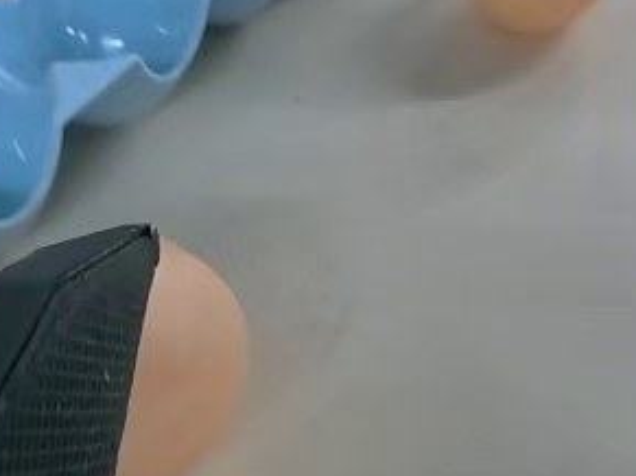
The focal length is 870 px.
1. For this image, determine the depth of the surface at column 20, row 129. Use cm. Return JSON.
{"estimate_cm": 18.5}
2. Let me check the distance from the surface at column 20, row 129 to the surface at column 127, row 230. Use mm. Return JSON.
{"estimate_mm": 97}
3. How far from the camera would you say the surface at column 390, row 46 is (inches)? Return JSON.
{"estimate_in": 8.9}
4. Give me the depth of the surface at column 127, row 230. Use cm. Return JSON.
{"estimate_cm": 10.0}
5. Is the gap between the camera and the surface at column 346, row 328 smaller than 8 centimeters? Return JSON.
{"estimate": false}
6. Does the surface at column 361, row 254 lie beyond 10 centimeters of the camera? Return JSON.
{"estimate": true}
